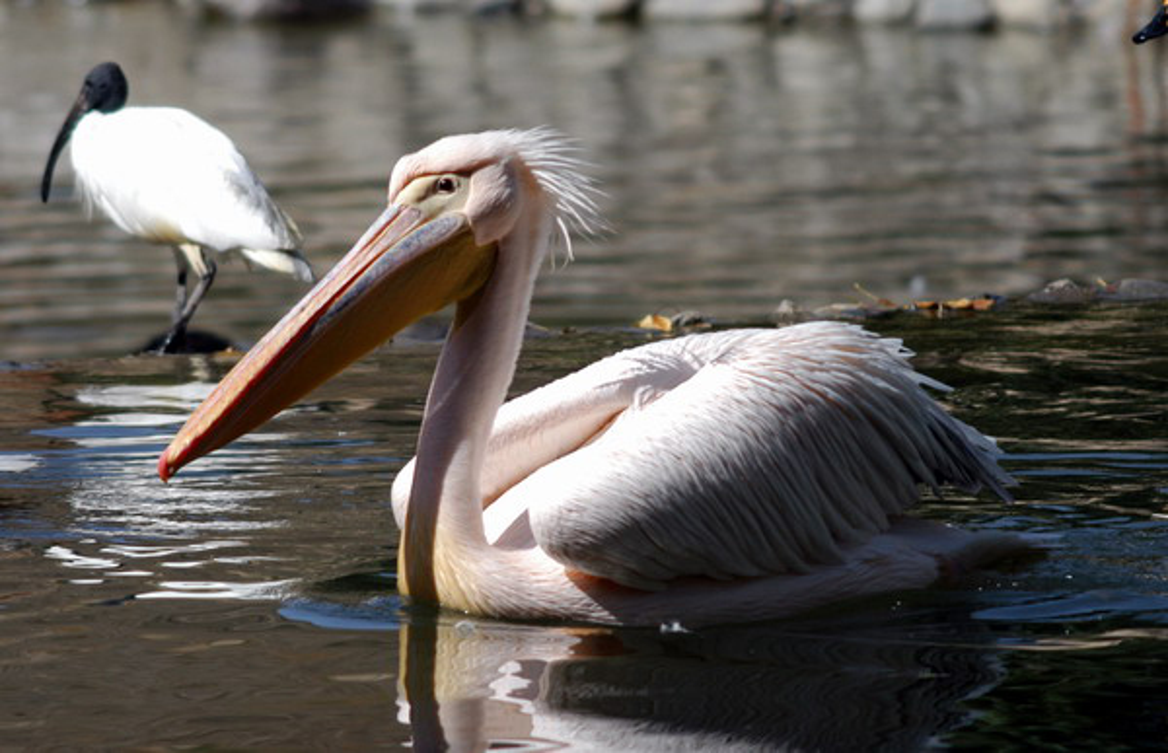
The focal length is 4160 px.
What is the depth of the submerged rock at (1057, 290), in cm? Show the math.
Endpoints: (1028, 294), (1096, 291)
Physical size ≈ 26.2 cm
Size in pixels = √((1096 - 1028)² + (294 - 291)²) = 68 px
Depth = focal length × physical size / size in pixels = 4160 × 26.2 / 68 = 1602.8 cm
